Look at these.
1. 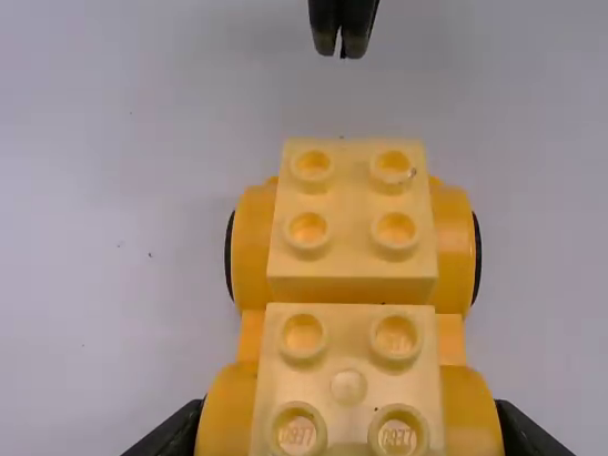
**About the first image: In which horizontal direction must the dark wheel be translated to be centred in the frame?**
left

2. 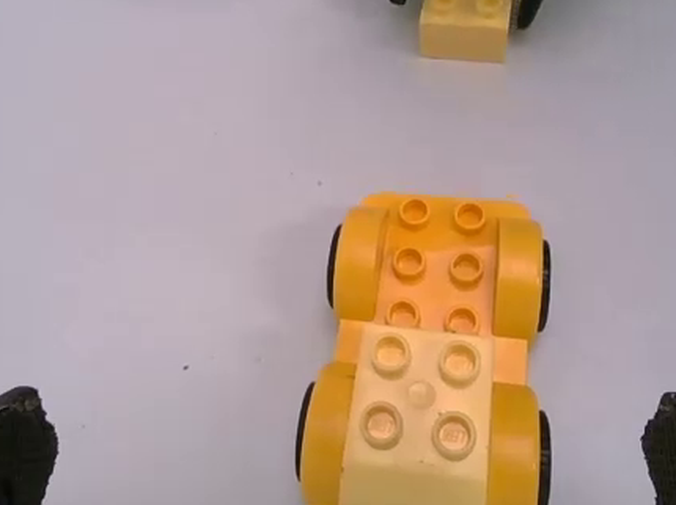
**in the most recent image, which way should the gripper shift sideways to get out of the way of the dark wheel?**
left

